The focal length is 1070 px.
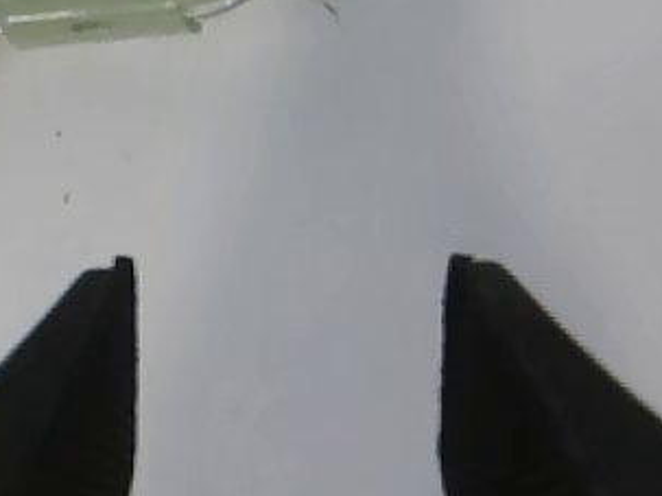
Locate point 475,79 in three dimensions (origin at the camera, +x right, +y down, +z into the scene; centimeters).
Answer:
(4.0, -4.6, 29.2)

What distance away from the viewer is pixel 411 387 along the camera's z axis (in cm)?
30.1

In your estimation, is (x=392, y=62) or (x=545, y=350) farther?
(x=392, y=62)

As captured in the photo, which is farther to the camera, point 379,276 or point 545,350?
point 379,276

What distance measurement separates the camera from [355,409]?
304mm

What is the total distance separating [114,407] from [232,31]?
0.686ft

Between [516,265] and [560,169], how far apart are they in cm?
2.8

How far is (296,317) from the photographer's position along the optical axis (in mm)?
305

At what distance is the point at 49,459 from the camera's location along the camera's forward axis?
0.085 meters

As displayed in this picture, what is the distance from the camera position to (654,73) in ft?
0.934

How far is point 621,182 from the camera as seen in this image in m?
0.288

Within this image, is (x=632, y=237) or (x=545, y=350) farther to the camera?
(x=632, y=237)

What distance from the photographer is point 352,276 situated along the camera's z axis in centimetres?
30.2

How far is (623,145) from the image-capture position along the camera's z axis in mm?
287

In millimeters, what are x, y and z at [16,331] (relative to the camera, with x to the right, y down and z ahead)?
(-93, 24, 319)

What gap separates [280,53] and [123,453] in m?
0.201

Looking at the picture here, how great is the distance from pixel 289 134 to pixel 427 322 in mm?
64

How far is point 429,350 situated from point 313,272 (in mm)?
38

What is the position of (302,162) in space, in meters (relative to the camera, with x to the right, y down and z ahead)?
(-0.008, -0.024, 0.302)

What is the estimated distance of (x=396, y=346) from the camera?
30.1cm
